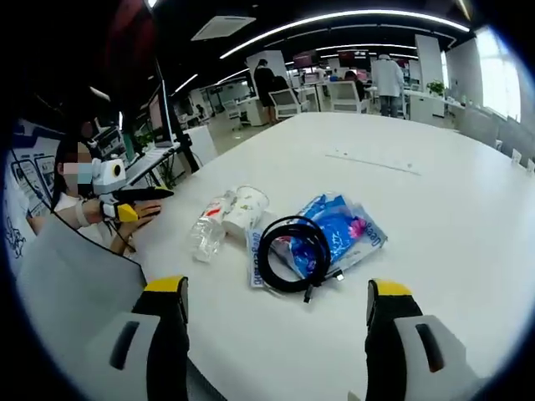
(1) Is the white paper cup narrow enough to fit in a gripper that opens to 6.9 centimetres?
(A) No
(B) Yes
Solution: B
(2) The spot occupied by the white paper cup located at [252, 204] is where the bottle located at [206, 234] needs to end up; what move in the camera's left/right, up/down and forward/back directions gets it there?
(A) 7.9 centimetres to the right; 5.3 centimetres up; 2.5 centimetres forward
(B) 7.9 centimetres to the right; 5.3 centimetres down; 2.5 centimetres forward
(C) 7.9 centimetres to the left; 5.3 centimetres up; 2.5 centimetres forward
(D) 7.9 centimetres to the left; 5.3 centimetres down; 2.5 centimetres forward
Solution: A
